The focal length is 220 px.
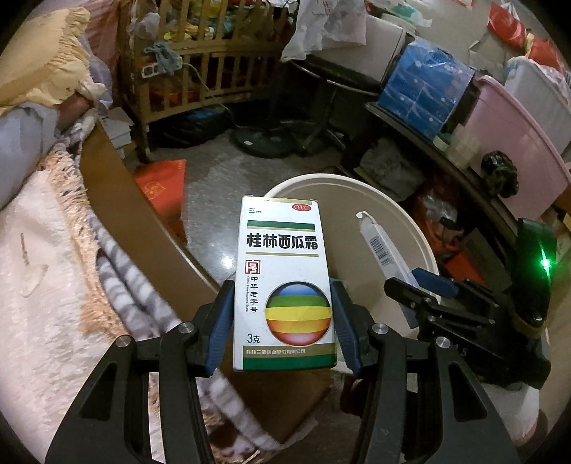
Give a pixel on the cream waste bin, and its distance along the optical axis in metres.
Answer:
(419,237), 0.296 metres

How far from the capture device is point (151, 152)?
90.0 centimetres

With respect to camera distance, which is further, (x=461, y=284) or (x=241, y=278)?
(x=461, y=284)

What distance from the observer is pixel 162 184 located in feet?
2.240

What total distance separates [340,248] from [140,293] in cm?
36.1

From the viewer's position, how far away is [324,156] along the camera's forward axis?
3.983 ft

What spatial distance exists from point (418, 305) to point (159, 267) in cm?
22.8

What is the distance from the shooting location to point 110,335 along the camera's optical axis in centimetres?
12.0

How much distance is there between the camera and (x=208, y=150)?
1.017m

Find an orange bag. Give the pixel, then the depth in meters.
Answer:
[163, 182], 0.689 meters

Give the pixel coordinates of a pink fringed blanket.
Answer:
(37, 286)

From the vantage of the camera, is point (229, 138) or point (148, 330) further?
point (229, 138)

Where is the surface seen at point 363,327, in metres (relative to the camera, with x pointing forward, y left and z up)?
(0.080, -0.032, -0.039)

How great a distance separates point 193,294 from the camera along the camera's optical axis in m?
0.178

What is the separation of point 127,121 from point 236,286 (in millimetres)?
1091

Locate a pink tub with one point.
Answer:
(516, 142)

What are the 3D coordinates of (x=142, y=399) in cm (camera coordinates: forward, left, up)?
(4.8, 4.9, -5.8)

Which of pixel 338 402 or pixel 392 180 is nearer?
pixel 338 402

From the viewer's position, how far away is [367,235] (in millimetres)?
207

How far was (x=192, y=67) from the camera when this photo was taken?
681 mm

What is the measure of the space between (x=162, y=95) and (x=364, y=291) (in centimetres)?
102.0

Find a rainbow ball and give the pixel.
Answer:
(298,314)
